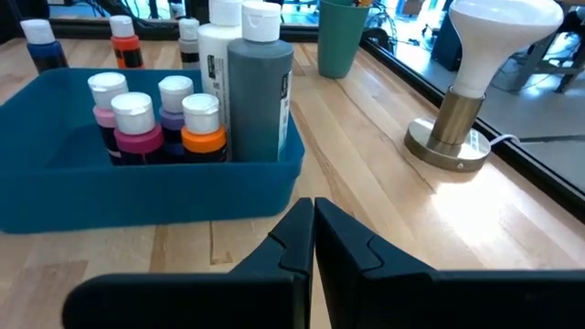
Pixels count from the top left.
Q: For this image, determine the depth of pixel 69,241. Answer in centimetres.
A: 23.2 centimetres.
Q: From where this photo was taken, how far away is pixel 86,105? Answer in centimetres.
A: 34.7 centimetres.
Q: I want the one farther from the camera, pixel 530,133 or pixel 89,104.
A: Pixel 530,133.
Q: Please compute the straight-line distance between pixel 304,91 and pixel 86,105. Answer in centimetres.
A: 30.4 centimetres.
Q: What's the depth of pixel 526,119 in this frame? Answer in centimetres.
A: 264.8 centimetres.
Q: Let me know the depth of pixel 513,231. Answer in centimetres.
A: 27.9 centimetres.
